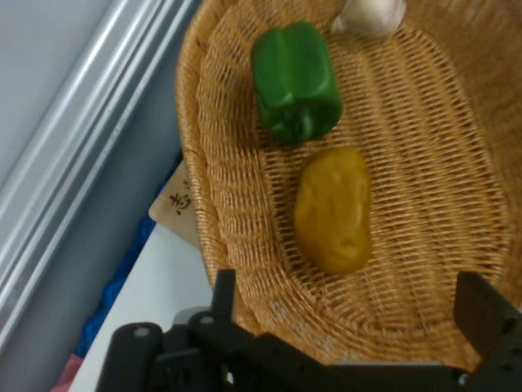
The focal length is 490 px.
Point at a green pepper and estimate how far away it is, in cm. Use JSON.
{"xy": [299, 104], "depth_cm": 37.2}
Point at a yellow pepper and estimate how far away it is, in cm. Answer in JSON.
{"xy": [332, 202], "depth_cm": 35.2}
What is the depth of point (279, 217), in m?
0.41
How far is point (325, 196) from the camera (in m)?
0.35
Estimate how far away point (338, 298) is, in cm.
37.9
